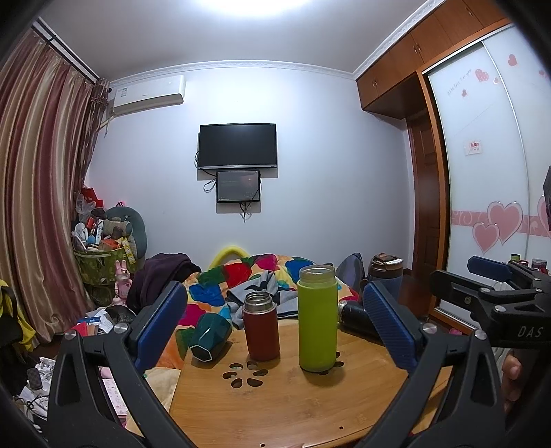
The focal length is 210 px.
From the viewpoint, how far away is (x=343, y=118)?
83.51 inches

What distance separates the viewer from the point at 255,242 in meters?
2.043

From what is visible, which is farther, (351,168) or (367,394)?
(351,168)

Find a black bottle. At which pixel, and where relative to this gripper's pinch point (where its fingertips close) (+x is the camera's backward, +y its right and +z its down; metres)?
(354,315), offset (-0.260, 0.165, 0.158)

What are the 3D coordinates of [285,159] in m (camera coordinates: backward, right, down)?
(-2.034, 0.092, -0.636)

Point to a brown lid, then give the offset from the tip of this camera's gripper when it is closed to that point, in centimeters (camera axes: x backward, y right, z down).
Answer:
(385,274), offset (-26.0, 22.9, 7.1)

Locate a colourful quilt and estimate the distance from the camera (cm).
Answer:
(241, 275), 97.9 cm

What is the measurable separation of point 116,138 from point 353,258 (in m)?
2.843

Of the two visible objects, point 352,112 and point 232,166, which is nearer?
point 232,166

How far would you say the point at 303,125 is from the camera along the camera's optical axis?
2044 mm

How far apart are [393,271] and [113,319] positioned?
1.002m

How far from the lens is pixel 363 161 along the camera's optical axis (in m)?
2.188

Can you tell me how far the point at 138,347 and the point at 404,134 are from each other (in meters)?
3.095

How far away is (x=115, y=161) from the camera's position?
5.628 feet

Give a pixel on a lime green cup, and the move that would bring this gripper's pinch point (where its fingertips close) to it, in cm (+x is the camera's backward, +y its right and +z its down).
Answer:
(317, 318), offset (-15.2, 6.1, 10.5)

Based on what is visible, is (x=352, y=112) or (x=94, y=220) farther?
(x=352, y=112)

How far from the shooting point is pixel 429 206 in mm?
2018

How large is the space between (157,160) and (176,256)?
126.9cm

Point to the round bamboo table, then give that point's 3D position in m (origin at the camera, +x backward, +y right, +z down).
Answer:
[286,403], at (-0.221, 0.014, 0.258)

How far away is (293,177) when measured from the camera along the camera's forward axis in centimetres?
206.2

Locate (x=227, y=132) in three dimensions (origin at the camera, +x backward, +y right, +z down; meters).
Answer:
(-1.862, -0.462, -0.872)

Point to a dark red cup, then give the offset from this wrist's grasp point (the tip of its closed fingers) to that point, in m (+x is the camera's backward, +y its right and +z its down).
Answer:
(260,326), offset (-0.193, -0.025, 0.138)

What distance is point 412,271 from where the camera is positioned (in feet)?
7.675
